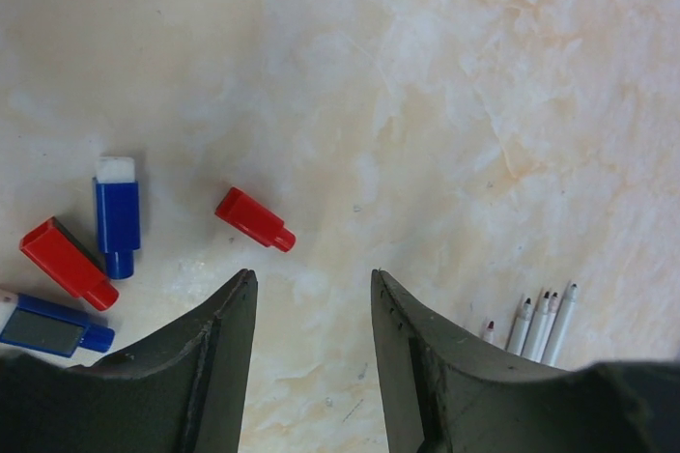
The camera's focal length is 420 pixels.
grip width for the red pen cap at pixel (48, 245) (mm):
13
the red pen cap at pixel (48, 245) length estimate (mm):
34
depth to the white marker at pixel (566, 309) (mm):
342
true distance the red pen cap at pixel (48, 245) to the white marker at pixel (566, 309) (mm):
367
